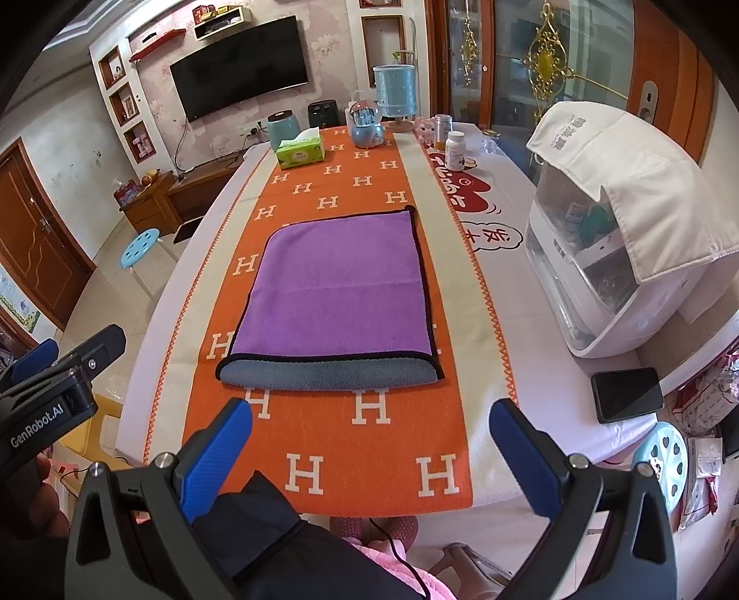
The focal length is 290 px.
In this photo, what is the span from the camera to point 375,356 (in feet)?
1.086

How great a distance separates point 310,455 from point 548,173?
495mm

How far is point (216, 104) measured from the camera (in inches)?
60.82

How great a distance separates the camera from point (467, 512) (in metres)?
0.796

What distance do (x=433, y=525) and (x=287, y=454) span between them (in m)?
0.822

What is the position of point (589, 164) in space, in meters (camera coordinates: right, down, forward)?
(0.232, -0.163, 0.198)

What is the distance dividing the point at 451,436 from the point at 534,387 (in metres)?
0.126

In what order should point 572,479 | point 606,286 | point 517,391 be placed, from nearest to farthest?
point 572,479 < point 606,286 < point 517,391

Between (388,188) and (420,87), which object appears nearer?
(388,188)

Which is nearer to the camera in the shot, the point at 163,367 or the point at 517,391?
the point at 517,391

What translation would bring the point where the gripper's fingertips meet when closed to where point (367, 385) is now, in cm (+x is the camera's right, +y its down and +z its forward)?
(-0.5, 4.4, 19.7)

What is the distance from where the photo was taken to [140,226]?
74.83 inches

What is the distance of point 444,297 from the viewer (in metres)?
0.402

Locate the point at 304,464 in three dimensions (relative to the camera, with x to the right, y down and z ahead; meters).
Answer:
(-0.076, 0.168, 0.286)

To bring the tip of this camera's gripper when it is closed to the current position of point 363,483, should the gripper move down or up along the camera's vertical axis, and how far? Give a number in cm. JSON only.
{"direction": "down", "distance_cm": 14.4}

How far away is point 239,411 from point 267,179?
0.780 metres

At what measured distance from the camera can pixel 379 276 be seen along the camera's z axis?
43.1 cm

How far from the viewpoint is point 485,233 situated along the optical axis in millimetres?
480

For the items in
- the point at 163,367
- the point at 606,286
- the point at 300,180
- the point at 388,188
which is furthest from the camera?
the point at 300,180

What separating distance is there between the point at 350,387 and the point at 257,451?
143mm

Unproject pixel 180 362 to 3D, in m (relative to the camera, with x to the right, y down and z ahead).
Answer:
(-0.309, 0.072, 0.380)

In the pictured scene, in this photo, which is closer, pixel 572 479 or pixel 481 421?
pixel 572 479

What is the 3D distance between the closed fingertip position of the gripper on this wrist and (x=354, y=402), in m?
0.208

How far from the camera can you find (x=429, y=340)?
1.179 ft

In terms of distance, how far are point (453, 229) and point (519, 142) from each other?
49.3cm

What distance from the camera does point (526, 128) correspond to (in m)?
0.581

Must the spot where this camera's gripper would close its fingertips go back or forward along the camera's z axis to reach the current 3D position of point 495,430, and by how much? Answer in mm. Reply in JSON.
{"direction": "back", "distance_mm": 30}
